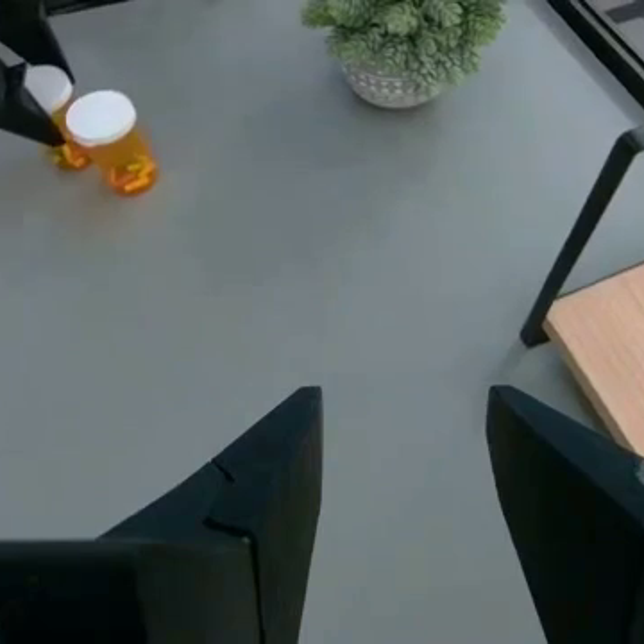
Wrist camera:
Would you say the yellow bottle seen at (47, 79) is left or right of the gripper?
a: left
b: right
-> a
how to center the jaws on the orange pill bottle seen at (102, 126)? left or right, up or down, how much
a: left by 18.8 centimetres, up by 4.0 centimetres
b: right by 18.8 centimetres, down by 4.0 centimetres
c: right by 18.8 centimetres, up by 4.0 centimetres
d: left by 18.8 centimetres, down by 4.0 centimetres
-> a
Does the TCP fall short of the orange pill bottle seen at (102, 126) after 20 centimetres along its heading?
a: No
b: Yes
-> b
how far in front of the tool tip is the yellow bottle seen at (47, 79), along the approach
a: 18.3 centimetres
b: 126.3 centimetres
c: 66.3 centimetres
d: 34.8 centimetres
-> d
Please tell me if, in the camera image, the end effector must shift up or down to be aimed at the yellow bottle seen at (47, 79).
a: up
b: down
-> a
